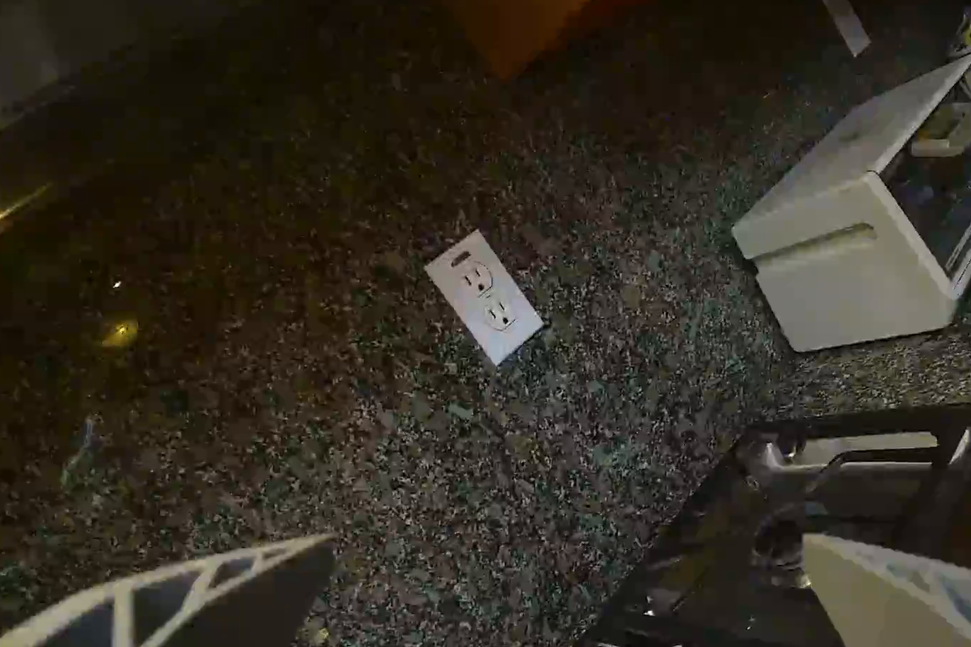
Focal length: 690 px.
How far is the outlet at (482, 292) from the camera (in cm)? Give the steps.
Real size ≈ 11.2 cm
Endpoints: (450, 247), (519, 344)
Size in pixels = √((519 − 450)² + (344 − 247)²) = 119 px
Depth = focal length × real size / size in pixels = 690 × 11.2 / 119 = 64.9 cm
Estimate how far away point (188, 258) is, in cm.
51.2
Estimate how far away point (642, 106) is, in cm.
77.9
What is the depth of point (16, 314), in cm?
44.4
